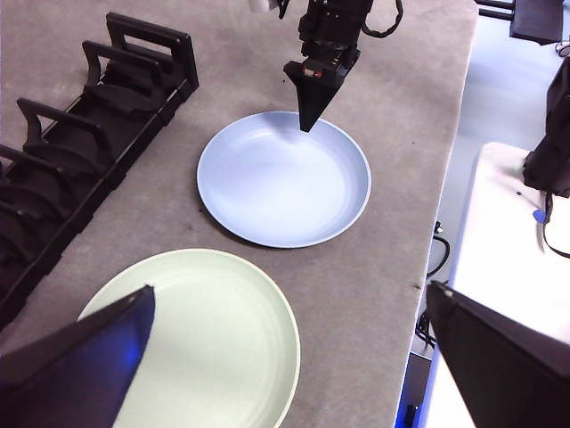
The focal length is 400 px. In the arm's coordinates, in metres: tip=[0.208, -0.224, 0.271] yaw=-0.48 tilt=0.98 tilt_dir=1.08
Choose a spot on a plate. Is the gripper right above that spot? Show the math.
Plate: pixel (283, 186)
Going straight down, the gripper lands at: (289, 424)
Gap right in the image ~ -0.006 m
Gap up in the image ~ 0.250 m
Image right, in the arm's axes = (cos(yaw), sin(yaw)) = (cos(-0.48), sin(-0.48)) = (0.887, -0.462)
Image up, in the arm's axes = (-sin(yaw), cos(yaw)) = (0.462, 0.887)
Move = gap right * image right + gap up * image up = -0.006 * (0.887, -0.462) + 0.250 * (0.462, 0.887) = (0.110, 0.225) m
New position = tip + move = (0.208, -0.224) + (0.110, 0.225) = (0.318, 0.001) m
Distance to move = sqrt(0.110**2 + 0.225**2) = 0.250 m
Lined up (within 0.02 m)? 0.250 >= 0.02, so no
